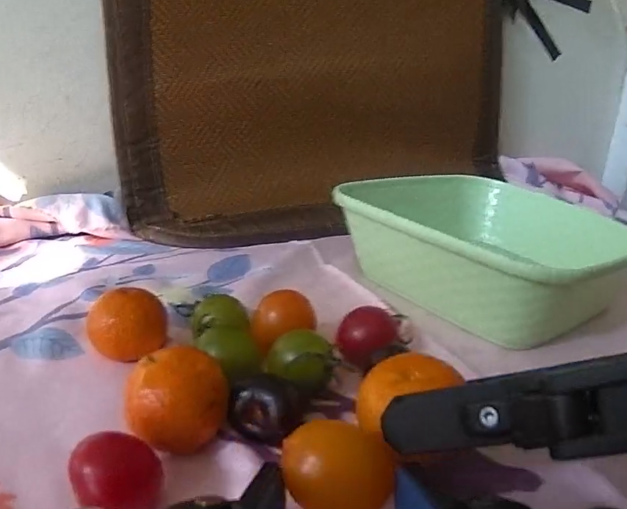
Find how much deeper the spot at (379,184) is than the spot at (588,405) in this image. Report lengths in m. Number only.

0.279

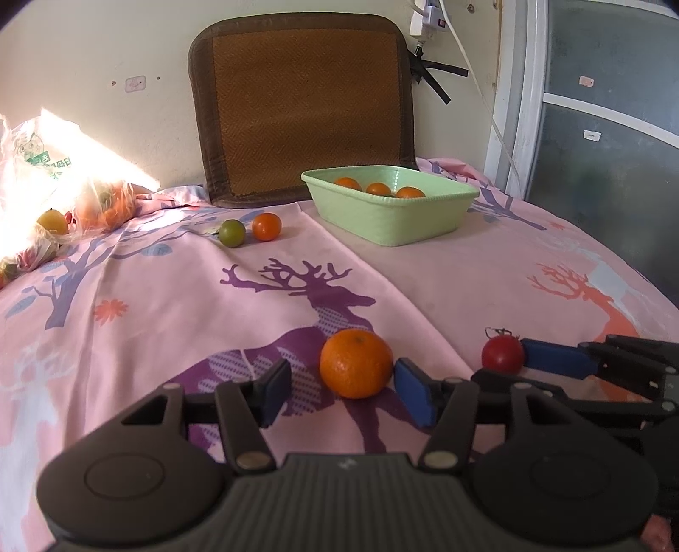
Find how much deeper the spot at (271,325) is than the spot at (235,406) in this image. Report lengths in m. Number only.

0.113

